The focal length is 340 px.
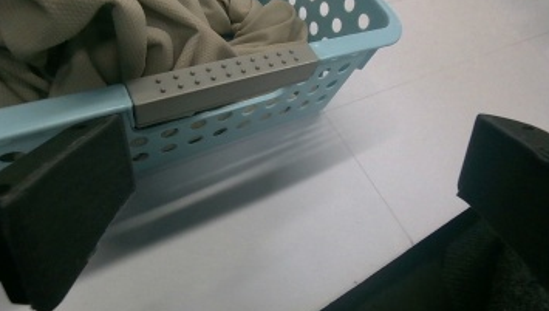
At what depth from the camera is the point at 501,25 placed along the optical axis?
38.2cm

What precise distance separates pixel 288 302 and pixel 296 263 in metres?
0.020

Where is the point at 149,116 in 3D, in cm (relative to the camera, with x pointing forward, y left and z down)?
(11.9, 4.4, -1.4)

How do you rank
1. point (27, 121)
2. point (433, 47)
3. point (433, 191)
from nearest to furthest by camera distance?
point (27, 121)
point (433, 191)
point (433, 47)

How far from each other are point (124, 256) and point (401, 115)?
0.710 ft

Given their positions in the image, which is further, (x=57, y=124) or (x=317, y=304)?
(x=317, y=304)

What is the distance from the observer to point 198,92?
0.121 metres

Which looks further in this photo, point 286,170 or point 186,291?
point 286,170

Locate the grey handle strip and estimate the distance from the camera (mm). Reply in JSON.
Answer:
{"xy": [218, 88], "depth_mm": 126}

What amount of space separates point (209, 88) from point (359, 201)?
132mm

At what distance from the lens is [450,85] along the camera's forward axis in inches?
11.86

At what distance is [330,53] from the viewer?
150 mm

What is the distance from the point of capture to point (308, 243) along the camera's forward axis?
191 mm

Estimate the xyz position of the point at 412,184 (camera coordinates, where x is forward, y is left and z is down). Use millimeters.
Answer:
(233, -96, 20)

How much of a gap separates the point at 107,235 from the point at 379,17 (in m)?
0.181

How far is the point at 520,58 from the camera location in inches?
14.13

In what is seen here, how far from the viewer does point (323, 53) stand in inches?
5.85

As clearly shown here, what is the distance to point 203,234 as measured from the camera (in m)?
0.176
